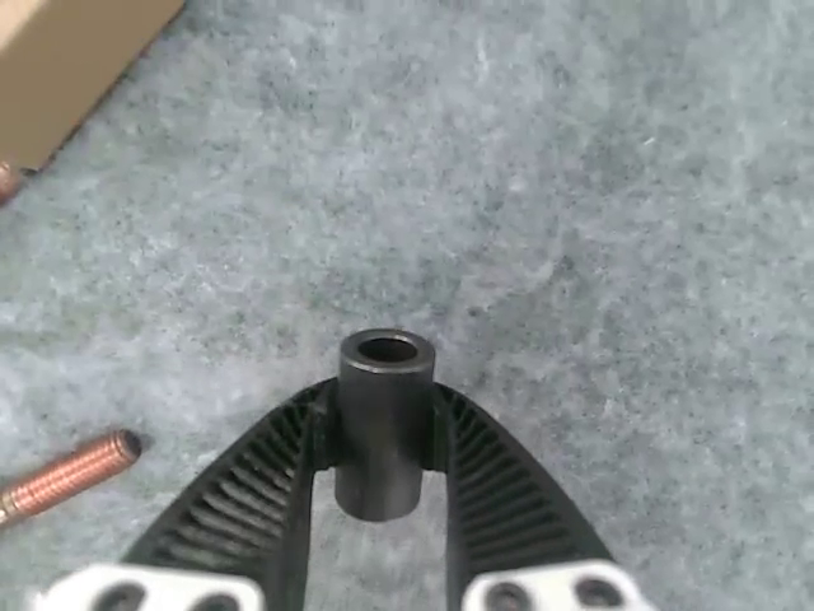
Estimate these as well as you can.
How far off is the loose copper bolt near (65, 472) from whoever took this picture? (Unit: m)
Roughly 0.136m.
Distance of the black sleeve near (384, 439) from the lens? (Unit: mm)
That's 114mm.
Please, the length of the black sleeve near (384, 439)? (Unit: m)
About 0.040m, I think.
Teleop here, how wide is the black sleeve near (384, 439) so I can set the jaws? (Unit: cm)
Looks like 1.9cm.
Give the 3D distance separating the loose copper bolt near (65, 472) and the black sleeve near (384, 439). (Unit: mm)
They're about 81mm apart.
